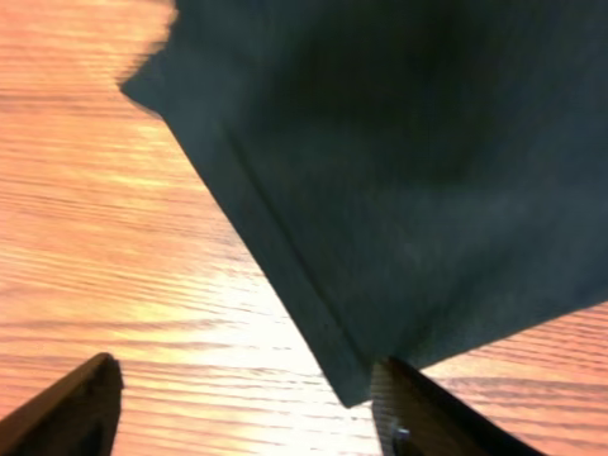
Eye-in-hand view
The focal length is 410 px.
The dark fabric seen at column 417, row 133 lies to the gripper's right.
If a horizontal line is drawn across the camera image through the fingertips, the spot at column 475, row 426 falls below it.
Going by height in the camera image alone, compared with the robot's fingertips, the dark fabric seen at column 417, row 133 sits higher.
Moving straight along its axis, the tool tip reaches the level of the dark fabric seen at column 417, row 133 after 62 mm.
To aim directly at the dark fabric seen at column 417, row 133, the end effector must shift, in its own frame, up.
